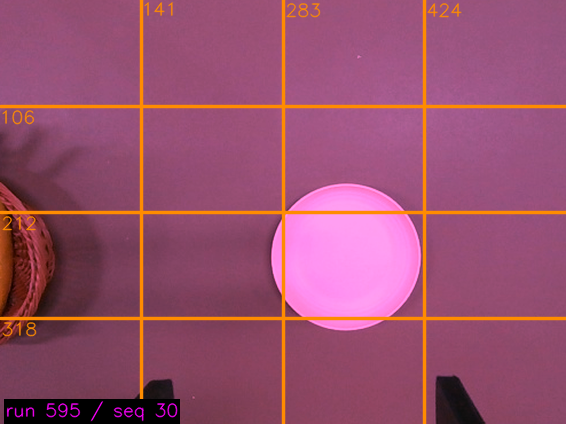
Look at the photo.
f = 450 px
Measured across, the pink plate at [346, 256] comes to 19.7 cm.
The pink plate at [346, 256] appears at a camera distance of 60.2 cm.
